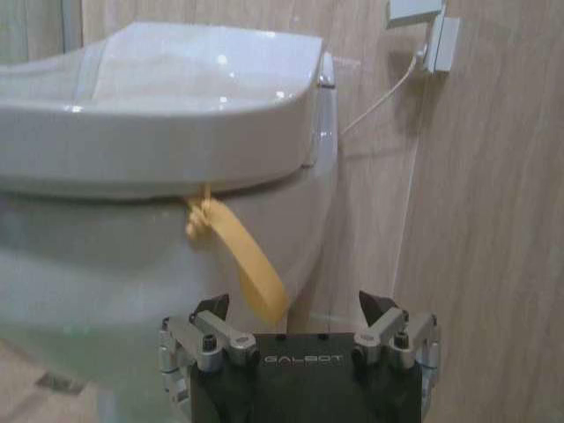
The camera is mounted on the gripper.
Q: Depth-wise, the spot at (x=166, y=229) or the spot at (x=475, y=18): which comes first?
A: The spot at (x=166, y=229) is in front.
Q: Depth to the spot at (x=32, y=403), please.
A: Its depth is about 61.4 cm.
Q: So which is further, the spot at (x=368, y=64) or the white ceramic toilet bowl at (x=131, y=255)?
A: That would be the spot at (x=368, y=64).
